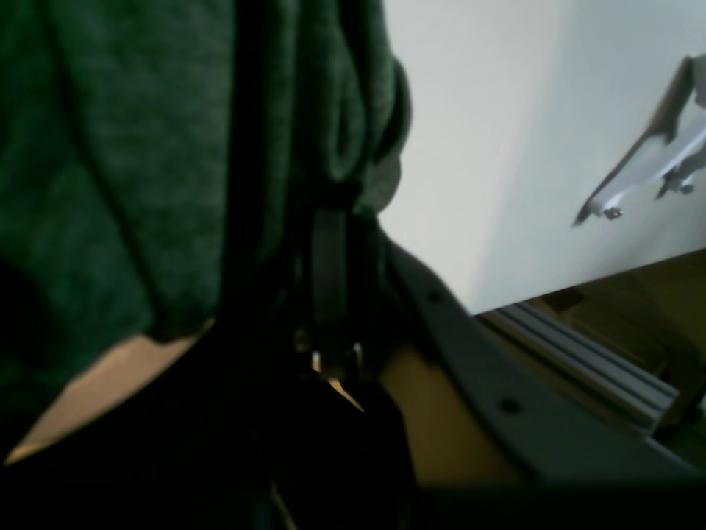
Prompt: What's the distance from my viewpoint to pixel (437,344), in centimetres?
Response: About 6.9cm

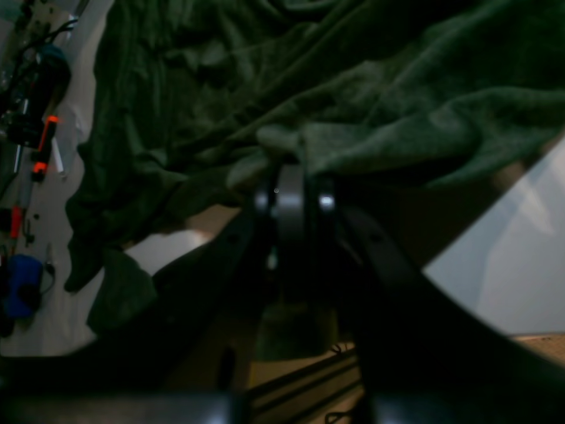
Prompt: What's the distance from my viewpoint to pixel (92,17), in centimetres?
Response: About 63.8cm

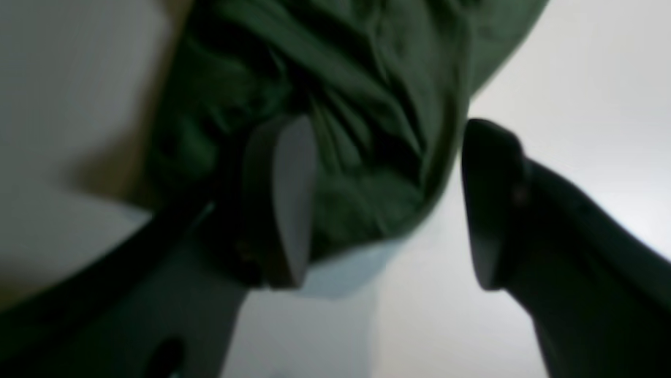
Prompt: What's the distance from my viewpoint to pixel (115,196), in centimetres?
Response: About 16.9cm

